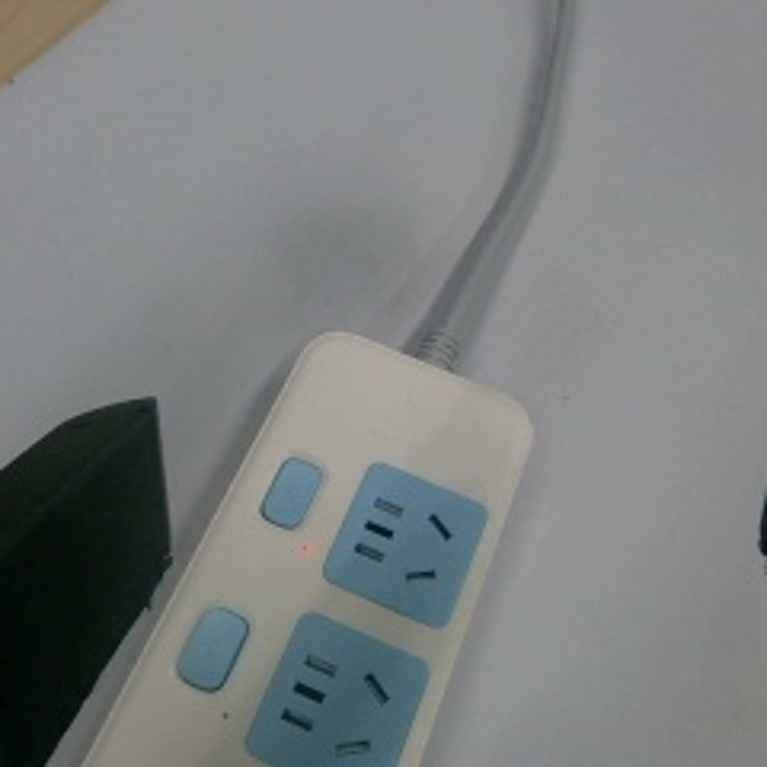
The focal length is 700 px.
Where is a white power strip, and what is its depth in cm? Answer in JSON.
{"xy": [292, 672], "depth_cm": 16.5}
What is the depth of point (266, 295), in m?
0.238
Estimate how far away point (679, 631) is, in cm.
20.4
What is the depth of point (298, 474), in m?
0.184
